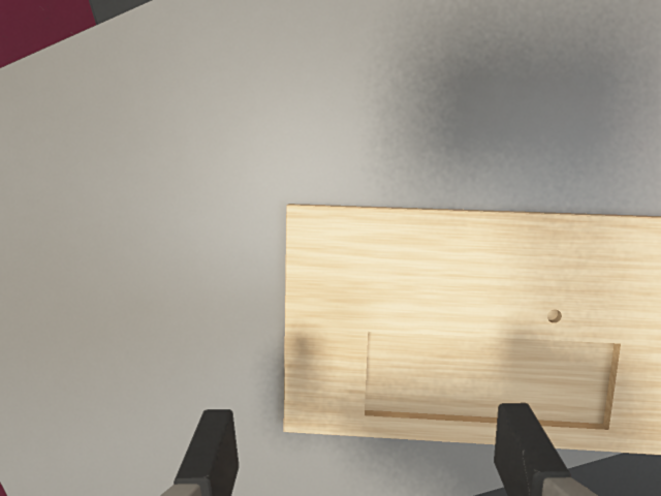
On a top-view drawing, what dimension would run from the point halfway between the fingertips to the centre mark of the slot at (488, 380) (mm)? 68
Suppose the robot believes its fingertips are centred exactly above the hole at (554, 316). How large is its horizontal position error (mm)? 94
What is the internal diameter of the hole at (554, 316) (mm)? 7
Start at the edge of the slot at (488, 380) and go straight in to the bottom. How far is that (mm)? 6
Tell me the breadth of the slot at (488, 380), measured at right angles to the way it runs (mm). 46
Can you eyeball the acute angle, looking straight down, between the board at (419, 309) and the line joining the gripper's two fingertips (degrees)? 4
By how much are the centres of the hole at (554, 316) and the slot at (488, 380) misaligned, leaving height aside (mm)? 46
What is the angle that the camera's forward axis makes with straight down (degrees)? 10
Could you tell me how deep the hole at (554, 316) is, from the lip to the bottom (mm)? 5
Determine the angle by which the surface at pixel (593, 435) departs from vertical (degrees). 90
